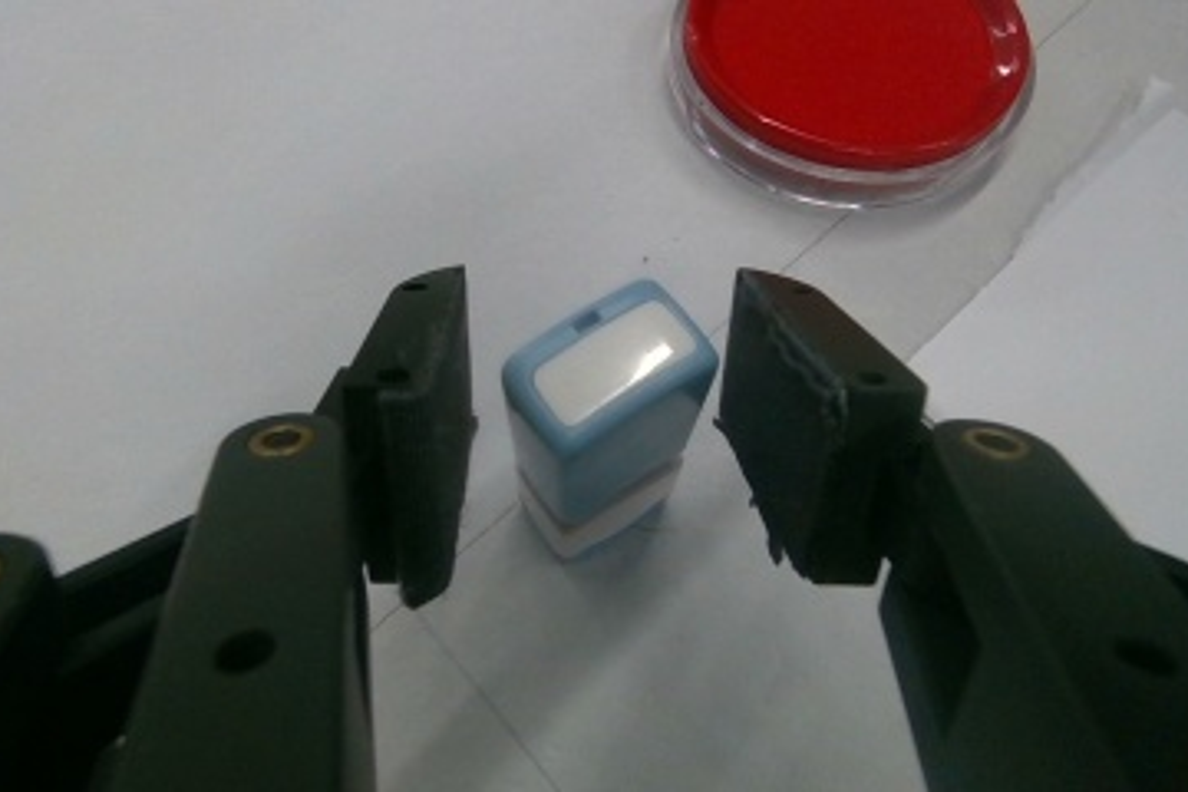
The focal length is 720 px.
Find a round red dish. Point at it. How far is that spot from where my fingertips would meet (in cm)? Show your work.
Where the fingertips would meet: pixel (582, 365), depth ≈ 10.8 cm
Round red dish: pixel (862, 84), depth ≈ 15.4 cm
Ahead = object depth - fingertip depth = 15.4 - 10.8 = 4.6 cm
Right of the fingertips ≈ 6.3 cm
Down from the fingertips ≈ -6.3 cm
Total distance = √(ahead² + right² + down²) = √(4.6² + 6.3² + (-6.3)²) = 10.0 cm
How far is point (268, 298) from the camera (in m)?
0.149
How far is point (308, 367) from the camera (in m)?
0.143
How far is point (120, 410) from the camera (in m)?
0.140
